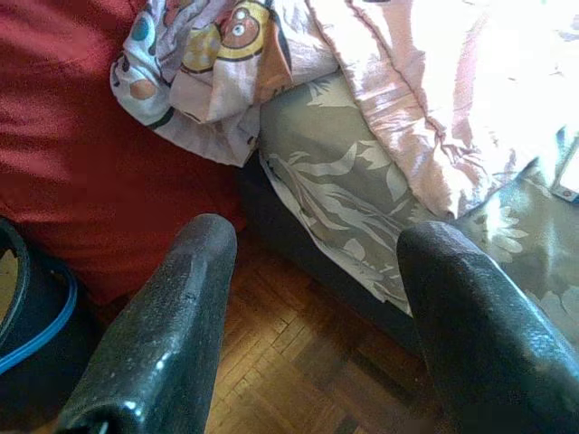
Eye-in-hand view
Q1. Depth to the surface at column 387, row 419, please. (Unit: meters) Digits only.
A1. 0.629

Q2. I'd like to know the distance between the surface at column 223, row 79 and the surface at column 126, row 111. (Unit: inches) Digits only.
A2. 7.3

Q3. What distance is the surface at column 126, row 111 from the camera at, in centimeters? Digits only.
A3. 51.2

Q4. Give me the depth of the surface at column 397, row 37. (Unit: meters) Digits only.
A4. 0.404

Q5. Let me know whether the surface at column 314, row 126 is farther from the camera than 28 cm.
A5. yes

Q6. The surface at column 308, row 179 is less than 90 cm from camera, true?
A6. yes

